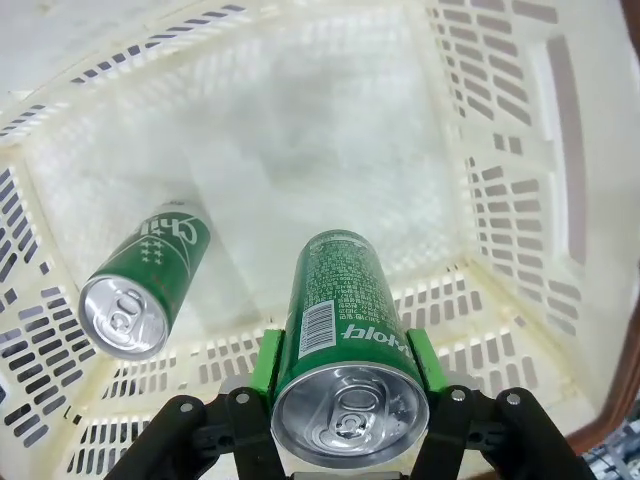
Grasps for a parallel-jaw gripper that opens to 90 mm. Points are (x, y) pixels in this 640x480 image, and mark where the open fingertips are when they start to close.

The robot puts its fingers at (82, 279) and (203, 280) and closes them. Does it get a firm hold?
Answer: Yes

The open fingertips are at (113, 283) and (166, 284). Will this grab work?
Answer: No

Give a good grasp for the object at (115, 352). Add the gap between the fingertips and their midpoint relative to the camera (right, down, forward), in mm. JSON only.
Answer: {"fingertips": [[91, 251], [192, 331]], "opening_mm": 74, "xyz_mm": [-101, 26, 187]}

